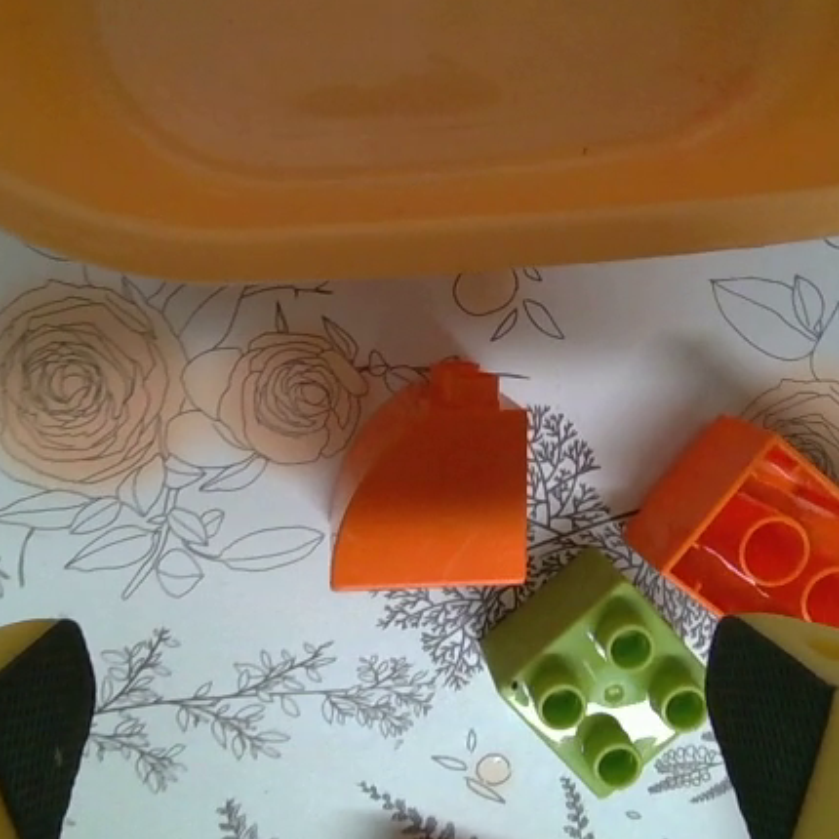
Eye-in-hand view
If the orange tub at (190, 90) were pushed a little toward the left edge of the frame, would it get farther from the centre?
yes
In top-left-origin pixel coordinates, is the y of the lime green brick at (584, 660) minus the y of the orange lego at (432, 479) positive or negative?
positive
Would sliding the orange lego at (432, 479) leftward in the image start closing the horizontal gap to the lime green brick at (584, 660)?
no
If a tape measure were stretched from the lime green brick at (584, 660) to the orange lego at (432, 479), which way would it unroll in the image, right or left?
left
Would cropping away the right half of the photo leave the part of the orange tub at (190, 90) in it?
yes
